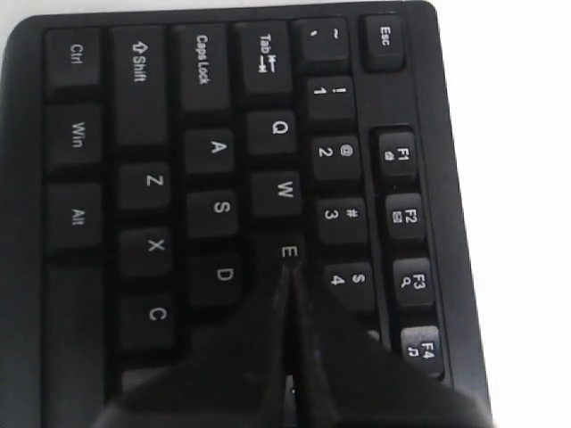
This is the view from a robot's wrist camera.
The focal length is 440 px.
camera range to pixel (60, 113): 13 cm
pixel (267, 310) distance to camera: 9 cm
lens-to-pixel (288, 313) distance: 10 cm
